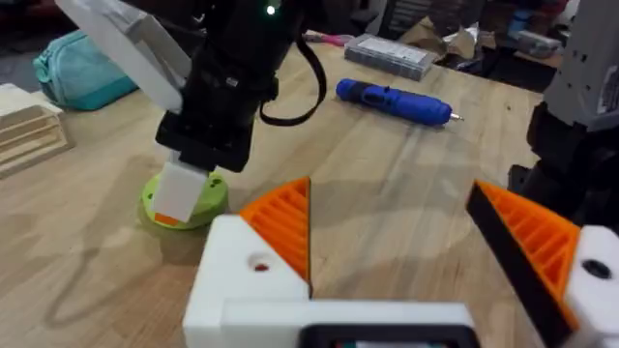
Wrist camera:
Okay, and how long is the blue screwdriver? (in mm) Leave out the unit.
Answer:
235
